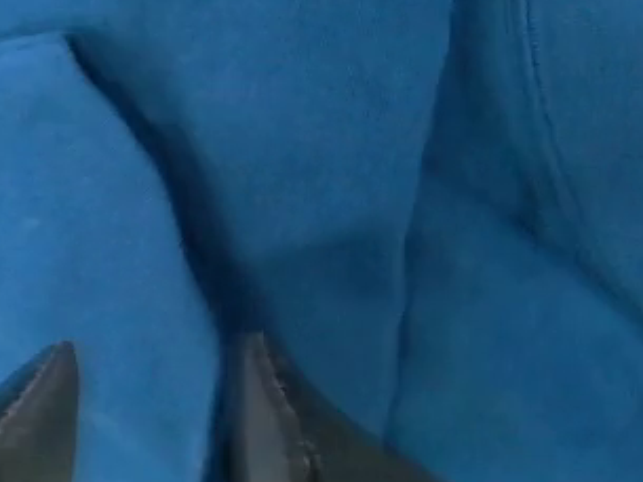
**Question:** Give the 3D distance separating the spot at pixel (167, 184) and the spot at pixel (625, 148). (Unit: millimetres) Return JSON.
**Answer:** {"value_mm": 89}

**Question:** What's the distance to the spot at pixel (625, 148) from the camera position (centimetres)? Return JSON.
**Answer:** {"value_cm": 16.5}

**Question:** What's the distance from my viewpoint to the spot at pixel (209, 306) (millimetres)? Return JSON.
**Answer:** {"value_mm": 187}

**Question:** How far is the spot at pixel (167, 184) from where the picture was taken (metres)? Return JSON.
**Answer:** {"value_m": 0.176}

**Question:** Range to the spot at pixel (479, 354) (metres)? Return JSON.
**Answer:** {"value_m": 0.186}

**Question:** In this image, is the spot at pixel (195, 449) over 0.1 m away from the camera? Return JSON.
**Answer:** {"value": true}

